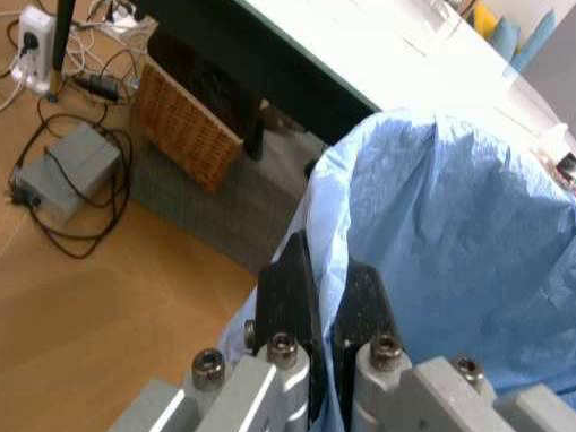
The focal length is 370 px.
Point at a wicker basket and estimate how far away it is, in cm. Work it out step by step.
Pixel: (175, 120)
Edge pixels: (161, 149), (201, 104)
Apparent span = √((201 - 161)² + (149 - 104)²) = 60 px
Physical span ≈ 16.7 cm
Distance = focal length × physical span / apparent span = 370 × 16.7 / 60 = 103.0 cm
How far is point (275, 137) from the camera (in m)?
1.452
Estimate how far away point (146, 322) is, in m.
0.912
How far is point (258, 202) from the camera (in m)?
1.198
